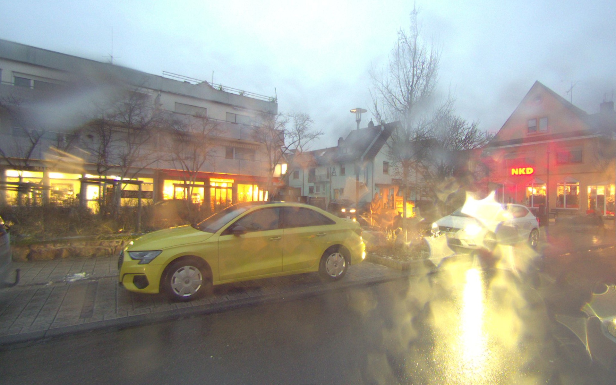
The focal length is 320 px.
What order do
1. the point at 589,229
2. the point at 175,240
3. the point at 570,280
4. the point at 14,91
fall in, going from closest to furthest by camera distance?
the point at 175,240
the point at 589,229
the point at 14,91
the point at 570,280

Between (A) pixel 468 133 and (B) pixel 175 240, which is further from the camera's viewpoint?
(A) pixel 468 133

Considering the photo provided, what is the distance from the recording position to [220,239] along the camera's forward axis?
4.92 metres

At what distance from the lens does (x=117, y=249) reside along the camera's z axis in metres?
8.10

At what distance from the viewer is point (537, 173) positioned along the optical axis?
31400mm

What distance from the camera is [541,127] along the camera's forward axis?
31.4 m

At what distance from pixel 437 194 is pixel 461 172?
296cm

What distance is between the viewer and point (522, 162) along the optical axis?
1277 inches

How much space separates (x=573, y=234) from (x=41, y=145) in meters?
28.0

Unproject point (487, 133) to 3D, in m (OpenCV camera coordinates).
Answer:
(9.69, -3.24, 17.30)

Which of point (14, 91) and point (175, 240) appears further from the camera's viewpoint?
point (14, 91)

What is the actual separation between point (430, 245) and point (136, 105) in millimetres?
9110

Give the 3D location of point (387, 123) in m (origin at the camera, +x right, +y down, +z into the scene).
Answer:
(2.03, -1.83, 8.38)

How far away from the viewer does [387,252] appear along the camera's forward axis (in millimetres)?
8217

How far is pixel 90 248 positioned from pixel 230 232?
15.9ft

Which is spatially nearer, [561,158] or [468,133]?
[468,133]

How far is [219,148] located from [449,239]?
2140cm

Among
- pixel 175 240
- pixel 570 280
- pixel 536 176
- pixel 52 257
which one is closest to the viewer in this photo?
pixel 175 240

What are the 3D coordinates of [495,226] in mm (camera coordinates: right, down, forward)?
(5484, 890, 9367)

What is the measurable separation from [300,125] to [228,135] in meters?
16.5

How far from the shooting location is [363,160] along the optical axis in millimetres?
37528

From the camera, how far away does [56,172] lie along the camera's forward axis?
2028cm

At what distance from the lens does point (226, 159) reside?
2534cm
